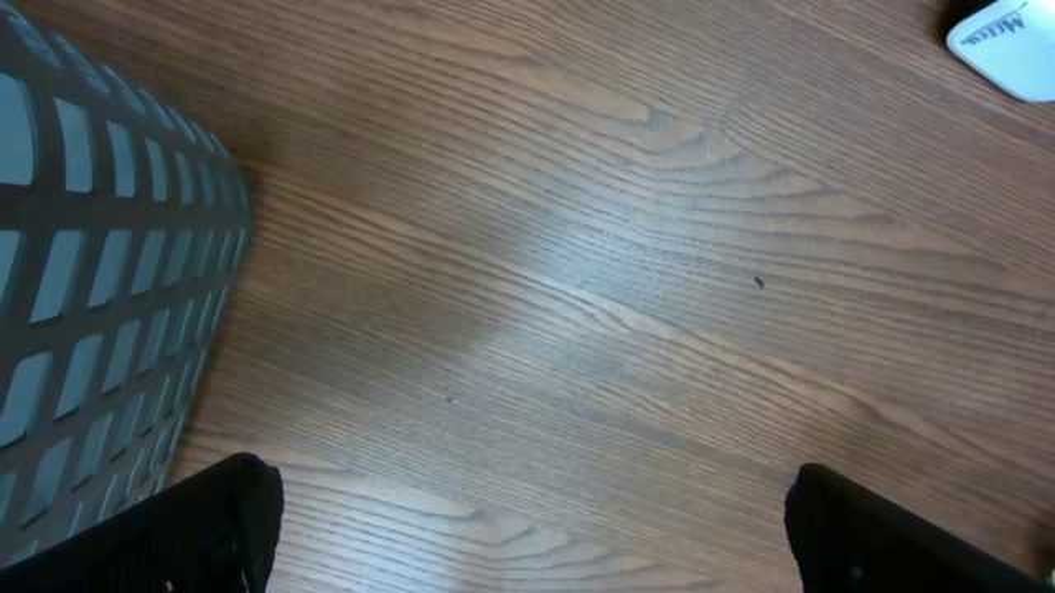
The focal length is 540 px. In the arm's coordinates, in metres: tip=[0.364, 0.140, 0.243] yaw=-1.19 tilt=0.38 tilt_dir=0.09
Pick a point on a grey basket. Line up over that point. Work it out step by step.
Grey basket: at (126, 206)
Spot straight below the gripper: (485, 313)
Offset right in the picture ≈ -0.114 m
Offset up in the picture ≈ 0.053 m
Picture right, in the arm's axes = (cos(yaw), sin(yaw)) = (cos(-1.19), sin(-1.19)) = (0.372, -0.928)
Picture up, in the arm's axes = (-sin(yaw), cos(yaw)) = (0.928, 0.372)
Move = offset right · picture right + offset up · picture up = -0.114 · (0.372, -0.928) + 0.053 · (0.928, 0.372) = (0.007, 0.126) m
Goal = tip + move = (0.364, 0.140) + (0.007, 0.126) = (0.371, 0.266) m
Distance to move = √(0.007² + 0.126²) = 0.126 m
Already lined up (within 0.02 m)? 0.126 ≥ 0.02, so no
